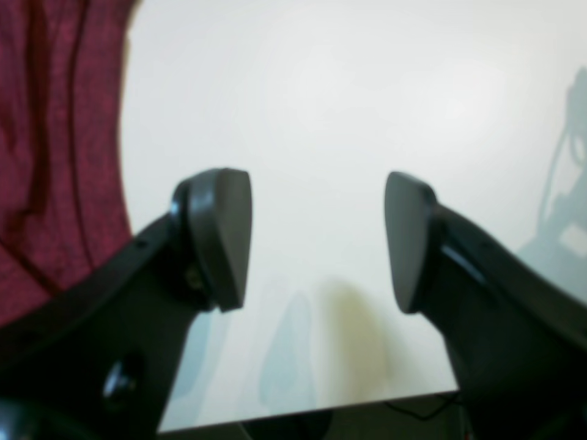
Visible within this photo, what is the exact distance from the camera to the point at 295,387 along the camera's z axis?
0.16m

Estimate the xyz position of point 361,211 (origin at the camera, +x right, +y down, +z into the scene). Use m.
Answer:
(0.036, -0.005, 0.176)

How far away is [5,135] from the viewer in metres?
0.15

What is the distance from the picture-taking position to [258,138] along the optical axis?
0.17 m

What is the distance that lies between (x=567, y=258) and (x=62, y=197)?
0.28 metres

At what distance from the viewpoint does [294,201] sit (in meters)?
0.17

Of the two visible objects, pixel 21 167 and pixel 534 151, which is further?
pixel 534 151

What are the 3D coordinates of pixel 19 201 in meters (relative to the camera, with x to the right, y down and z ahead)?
(-0.115, -0.008, 0.149)

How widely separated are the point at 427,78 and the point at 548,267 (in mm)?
139

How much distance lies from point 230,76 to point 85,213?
9.2 centimetres

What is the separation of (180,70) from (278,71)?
0.05m

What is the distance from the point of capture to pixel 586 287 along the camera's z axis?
20.3 centimetres

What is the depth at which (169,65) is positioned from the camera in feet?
0.54

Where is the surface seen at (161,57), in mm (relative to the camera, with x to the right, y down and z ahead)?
(-62, -78, 165)

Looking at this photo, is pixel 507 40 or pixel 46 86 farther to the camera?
pixel 507 40

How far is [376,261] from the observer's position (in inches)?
6.88

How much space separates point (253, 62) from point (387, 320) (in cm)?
15.0

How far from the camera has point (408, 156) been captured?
0.19 metres

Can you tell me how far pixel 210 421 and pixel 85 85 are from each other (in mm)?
160

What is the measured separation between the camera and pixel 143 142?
0.16 meters
